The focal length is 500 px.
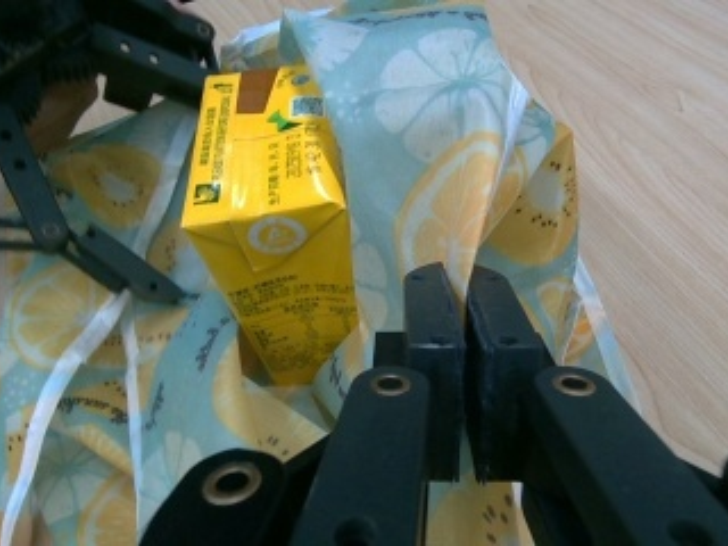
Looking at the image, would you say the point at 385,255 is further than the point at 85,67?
No

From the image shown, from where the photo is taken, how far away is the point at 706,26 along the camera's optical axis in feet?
1.11

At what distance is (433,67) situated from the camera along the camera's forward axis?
0.13 meters

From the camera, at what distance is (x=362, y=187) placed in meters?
0.12

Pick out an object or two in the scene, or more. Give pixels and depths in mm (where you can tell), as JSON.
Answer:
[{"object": "carton", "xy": [269, 228], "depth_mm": 125}, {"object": "bag", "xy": [497, 180]}]

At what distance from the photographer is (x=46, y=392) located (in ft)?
0.64

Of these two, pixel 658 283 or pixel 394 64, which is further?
pixel 658 283

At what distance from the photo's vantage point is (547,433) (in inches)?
2.46

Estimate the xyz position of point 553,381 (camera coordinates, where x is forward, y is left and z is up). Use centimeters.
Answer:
(6.9, -2.7, -1.6)

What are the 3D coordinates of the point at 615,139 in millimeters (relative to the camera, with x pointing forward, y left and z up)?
(277, -148, 78)

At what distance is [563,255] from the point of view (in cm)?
14.8

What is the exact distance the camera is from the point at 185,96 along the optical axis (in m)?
0.22

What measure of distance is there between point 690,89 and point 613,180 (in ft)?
0.35

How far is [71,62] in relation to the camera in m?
0.20

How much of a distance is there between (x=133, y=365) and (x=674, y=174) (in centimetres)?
28.3

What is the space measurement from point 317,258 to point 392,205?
0.074 feet

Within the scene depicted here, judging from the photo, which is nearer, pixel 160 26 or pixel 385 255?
pixel 385 255

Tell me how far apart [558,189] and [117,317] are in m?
0.18
